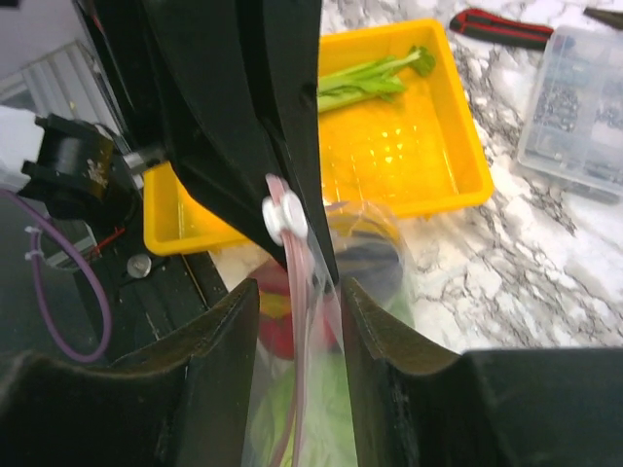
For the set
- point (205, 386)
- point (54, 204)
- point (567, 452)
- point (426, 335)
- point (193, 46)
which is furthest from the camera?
point (426, 335)

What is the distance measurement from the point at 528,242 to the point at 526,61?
0.26 metres

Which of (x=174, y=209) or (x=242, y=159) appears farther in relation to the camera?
(x=174, y=209)

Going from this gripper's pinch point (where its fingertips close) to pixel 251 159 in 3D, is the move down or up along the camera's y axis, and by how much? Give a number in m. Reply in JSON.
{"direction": "up", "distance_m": 0.045}

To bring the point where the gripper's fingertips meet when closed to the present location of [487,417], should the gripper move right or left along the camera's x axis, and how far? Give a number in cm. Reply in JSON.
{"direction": "right", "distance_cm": 2.0}

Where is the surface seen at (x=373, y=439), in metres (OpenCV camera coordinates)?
(0.011, 0.039, 0.072)

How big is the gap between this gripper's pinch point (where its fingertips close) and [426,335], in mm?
308

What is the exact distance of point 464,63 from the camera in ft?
1.69

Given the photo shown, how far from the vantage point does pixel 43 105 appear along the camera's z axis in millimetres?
544

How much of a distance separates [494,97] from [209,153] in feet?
1.53

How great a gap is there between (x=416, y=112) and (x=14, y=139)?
1.419 feet

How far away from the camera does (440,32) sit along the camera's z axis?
457mm

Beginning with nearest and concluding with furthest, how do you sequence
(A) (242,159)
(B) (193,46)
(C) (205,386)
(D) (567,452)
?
(D) (567,452)
(C) (205,386)
(B) (193,46)
(A) (242,159)

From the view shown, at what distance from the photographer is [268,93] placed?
0.12 metres

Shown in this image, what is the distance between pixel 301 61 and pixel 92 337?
43.7 centimetres

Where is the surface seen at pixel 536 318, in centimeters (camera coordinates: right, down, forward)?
(24.2, 9.0, 41.1)

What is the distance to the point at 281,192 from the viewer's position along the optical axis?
132 millimetres

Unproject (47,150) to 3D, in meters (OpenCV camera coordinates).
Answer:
(-0.243, -0.078, 0.344)

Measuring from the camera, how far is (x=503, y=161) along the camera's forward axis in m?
0.47

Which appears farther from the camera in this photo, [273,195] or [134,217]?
[134,217]

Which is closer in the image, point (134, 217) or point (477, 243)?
point (477, 243)

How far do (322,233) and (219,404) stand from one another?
7.9 cm

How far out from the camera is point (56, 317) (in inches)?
17.44

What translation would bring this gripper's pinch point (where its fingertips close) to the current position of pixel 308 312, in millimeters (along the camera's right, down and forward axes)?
(4, 7, -16)

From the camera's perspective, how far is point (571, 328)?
40.6cm

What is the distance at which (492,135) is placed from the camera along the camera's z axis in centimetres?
48.0

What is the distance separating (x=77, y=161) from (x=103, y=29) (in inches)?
12.18
